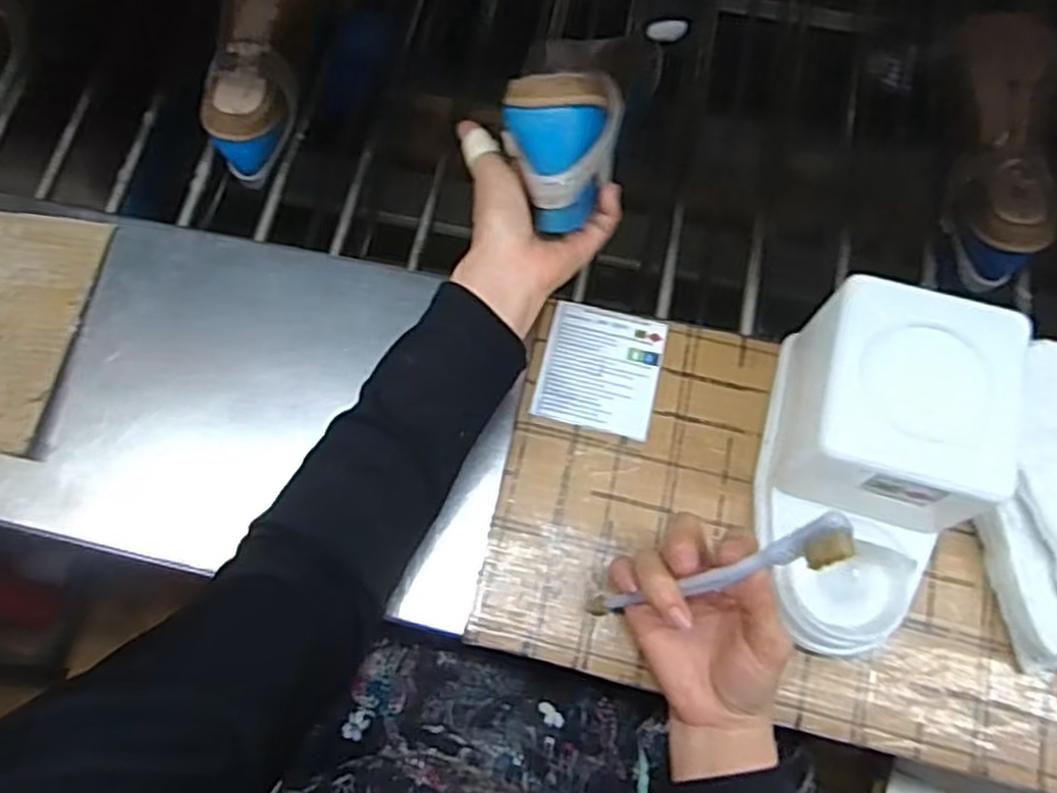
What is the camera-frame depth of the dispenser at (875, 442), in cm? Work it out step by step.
Edge pixels: (859, 274), (859, 655)
Physical span across the view: about 21.3 cm
Apparent span = 655 - 274 = 381 px
Focal length: about 790 px
Depth = focal length * physical span / apparent span = 790 * 21.3 / 381 = 44.2 cm
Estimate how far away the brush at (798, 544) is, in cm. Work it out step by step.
Edge pixels: (596, 614), (849, 523)
Physical span across the view: about 13.9 cm
Apparent span = sqrt((849 - 596)^2 + (614 - 523)^2) = 269 px
Depth = focal length * physical span / apparent span = 790 * 13.9 / 269 = 40.8 cm
